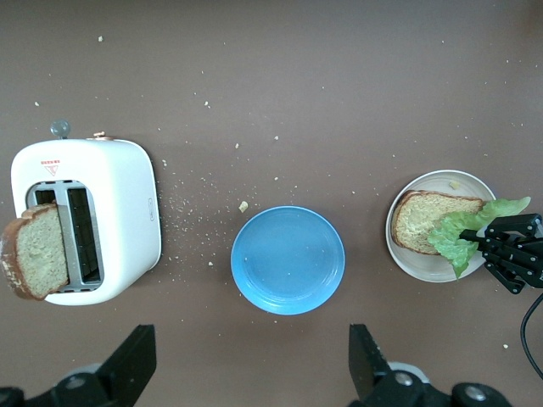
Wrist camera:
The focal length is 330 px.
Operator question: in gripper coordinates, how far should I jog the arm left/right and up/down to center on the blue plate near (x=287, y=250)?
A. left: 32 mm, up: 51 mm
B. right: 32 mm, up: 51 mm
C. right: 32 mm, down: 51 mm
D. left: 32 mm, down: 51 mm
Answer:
C. right: 32 mm, down: 51 mm
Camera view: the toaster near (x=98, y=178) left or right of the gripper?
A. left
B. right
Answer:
A. left
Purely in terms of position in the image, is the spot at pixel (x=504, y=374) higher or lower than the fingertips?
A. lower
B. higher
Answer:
A. lower
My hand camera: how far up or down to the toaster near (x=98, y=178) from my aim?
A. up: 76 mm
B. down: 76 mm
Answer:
A. up: 76 mm
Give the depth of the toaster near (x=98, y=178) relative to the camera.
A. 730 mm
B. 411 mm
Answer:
B. 411 mm
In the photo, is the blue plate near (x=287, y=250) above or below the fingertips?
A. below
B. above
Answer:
B. above
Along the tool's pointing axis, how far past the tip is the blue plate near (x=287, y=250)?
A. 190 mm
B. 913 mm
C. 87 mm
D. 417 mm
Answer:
D. 417 mm
